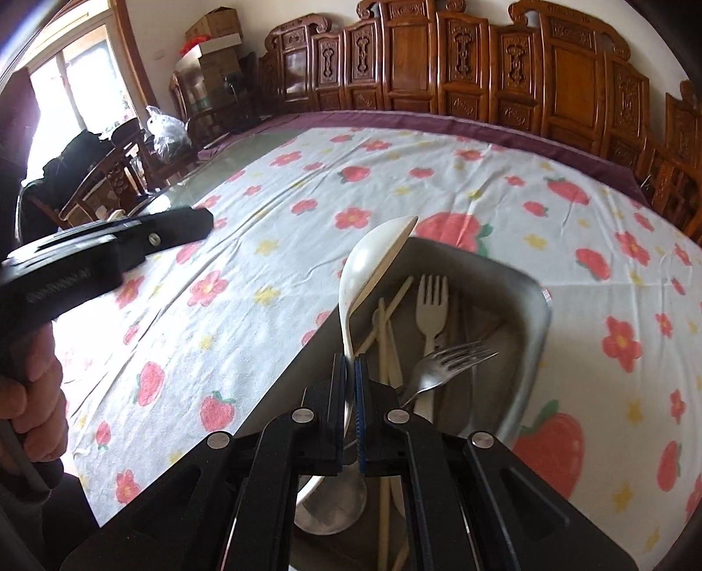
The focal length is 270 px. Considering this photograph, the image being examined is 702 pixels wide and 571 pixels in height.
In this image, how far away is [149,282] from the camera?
31.6 cm

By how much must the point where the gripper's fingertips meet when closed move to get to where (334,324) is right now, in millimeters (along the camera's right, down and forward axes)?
(-10, -20, 31)

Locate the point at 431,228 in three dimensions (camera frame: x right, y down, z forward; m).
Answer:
(0.087, -0.072, 0.273)

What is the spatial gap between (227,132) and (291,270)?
1564 millimetres

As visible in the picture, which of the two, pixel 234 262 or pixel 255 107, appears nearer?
pixel 234 262

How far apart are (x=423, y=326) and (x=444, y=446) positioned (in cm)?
13.3

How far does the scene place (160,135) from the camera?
117.5 centimetres

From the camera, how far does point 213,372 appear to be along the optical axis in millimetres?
208

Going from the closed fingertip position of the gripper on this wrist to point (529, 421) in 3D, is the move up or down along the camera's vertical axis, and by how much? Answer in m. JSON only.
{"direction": "down", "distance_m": 0.048}

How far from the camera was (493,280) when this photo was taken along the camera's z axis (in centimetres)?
17.0

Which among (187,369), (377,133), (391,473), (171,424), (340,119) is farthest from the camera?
(340,119)

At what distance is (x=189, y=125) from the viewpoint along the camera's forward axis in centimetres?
112.0

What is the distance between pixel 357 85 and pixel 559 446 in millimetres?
1451

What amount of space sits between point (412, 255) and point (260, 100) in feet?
6.052

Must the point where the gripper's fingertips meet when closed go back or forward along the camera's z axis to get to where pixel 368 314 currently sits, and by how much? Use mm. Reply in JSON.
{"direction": "forward", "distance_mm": 71}

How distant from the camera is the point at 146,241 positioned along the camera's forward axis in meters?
0.095

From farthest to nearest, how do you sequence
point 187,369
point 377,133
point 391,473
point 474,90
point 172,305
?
point 474,90, point 377,133, point 172,305, point 187,369, point 391,473

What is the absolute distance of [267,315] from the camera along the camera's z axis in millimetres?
238

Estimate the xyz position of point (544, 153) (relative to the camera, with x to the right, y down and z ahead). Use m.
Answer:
(0.612, -0.446, 0.593)

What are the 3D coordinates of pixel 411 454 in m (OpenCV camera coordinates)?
(0.017, 0.042, 0.062)

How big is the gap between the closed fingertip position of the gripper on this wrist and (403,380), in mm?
64

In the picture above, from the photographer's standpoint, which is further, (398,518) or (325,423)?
(398,518)

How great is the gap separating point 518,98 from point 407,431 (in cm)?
117.5

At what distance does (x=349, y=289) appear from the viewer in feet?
0.427

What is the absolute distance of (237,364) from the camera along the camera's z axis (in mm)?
209

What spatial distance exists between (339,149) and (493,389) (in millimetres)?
476
